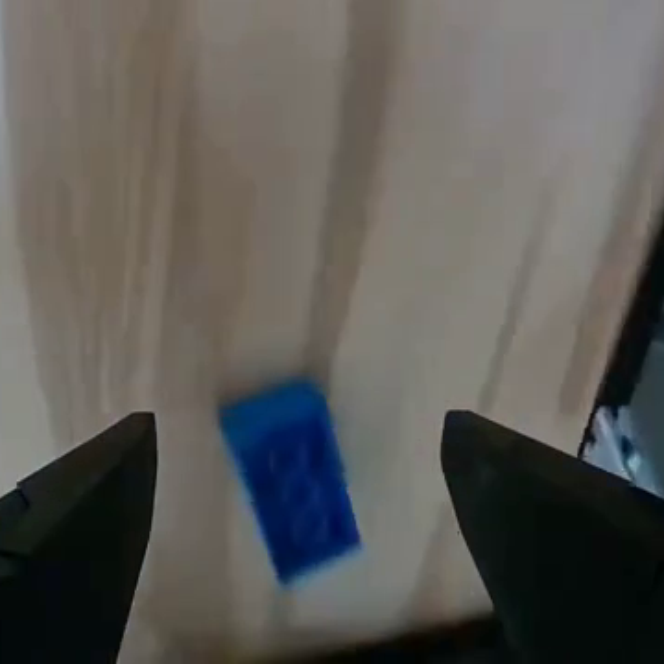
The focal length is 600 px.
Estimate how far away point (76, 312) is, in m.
0.179
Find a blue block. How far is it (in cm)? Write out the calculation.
Position in the image: (290, 482)
Endpoints: (263, 388), (329, 562)
Apparent size = √((329 − 263)² + (562 − 388)²) = 186 px
Actual size ≈ 6.8 cm
Depth = focal length × actual size ÷ apparent size = 600 × 6.8 ÷ 186 = 21.9 cm
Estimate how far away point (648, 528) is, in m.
0.063
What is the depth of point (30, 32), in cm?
14.9
